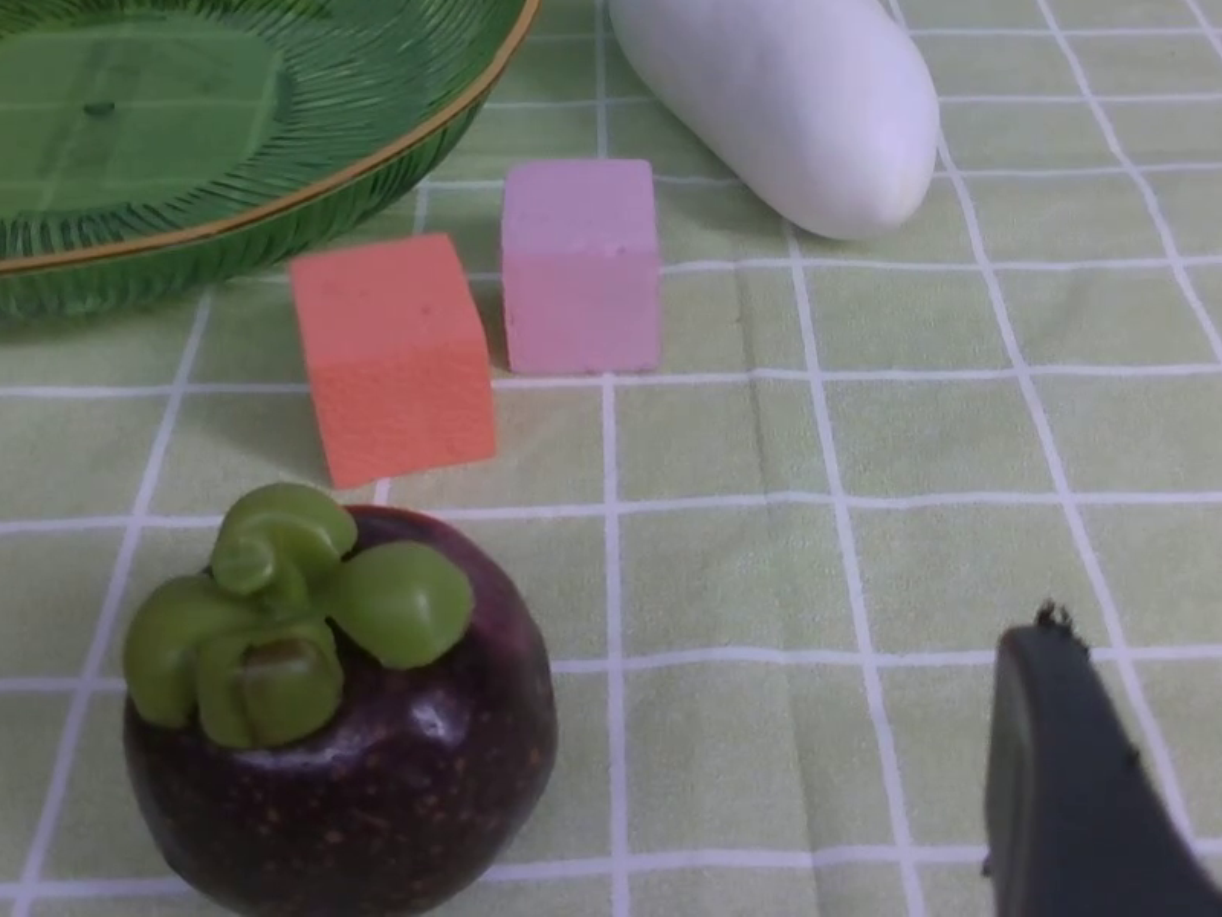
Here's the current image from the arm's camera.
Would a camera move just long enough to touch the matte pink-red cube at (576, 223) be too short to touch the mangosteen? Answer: no
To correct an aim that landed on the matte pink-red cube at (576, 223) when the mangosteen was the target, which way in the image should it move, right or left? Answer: left
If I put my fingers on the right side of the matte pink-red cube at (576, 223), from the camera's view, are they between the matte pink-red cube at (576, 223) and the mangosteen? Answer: no
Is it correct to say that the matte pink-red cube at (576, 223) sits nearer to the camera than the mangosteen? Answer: no
